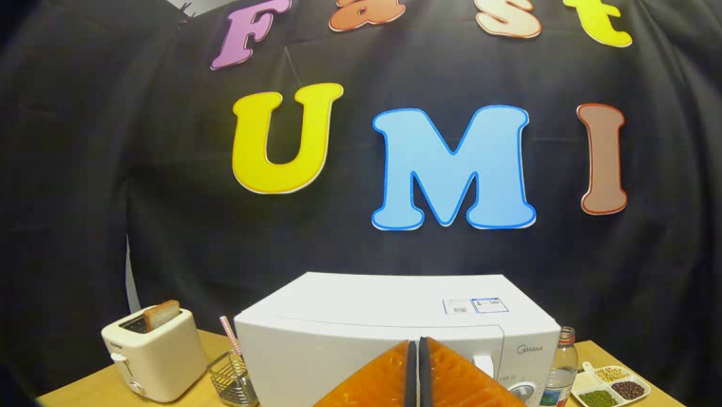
Question: What distance is point 459,265 from the camera at?
Answer: 60.2 cm

Question: i need the depth for point 670,204
Answer: 46.8 cm

Question: Between point 586,169 and point 397,65, which is nearer the lens?
Answer: point 586,169

